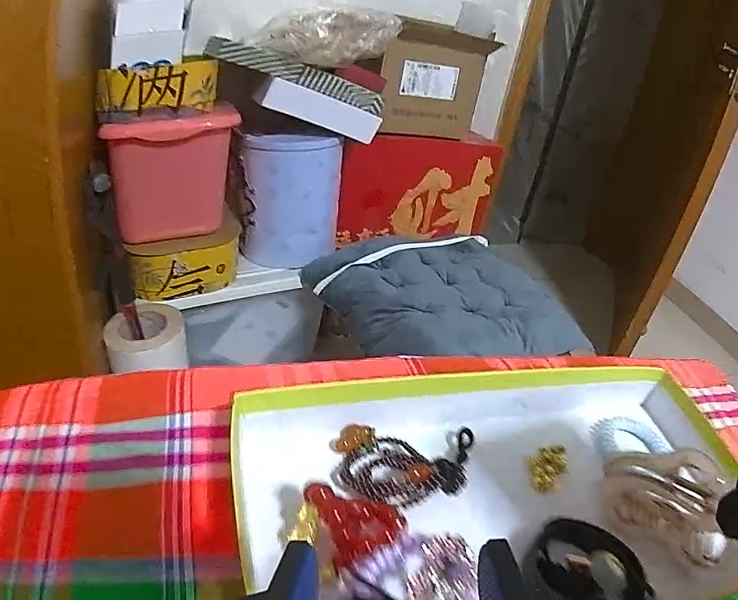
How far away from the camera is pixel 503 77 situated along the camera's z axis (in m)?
1.171

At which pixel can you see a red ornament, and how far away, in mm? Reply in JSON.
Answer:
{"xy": [356, 518], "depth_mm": 183}

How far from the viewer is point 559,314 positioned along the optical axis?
2.647 ft

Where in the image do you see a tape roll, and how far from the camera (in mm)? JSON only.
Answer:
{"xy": [153, 341], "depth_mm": 710}

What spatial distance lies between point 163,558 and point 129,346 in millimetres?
589

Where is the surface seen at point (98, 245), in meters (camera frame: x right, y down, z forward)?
(-0.395, -0.102, 0.650)

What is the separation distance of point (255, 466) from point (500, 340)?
0.541 meters

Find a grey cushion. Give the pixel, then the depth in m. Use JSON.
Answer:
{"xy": [440, 298], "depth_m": 0.787}

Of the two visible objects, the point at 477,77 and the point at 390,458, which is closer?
the point at 390,458

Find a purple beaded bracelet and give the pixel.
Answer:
[440, 578]

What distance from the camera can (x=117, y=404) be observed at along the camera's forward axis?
247mm

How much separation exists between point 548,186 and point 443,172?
35.01 inches

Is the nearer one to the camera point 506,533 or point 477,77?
point 506,533

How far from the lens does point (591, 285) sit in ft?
5.601

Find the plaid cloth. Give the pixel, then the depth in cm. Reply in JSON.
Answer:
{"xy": [88, 546], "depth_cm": 17.2}

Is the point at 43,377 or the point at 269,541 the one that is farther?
the point at 43,377

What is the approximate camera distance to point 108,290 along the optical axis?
2.438 ft

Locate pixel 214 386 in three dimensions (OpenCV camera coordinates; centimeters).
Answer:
(-8.8, 4.6, 26.6)

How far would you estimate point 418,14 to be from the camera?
94.2 centimetres

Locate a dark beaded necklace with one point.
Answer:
(400, 466)

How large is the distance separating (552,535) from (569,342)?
2.033 ft

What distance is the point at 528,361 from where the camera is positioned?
324 mm

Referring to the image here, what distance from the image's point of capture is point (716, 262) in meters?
1.586
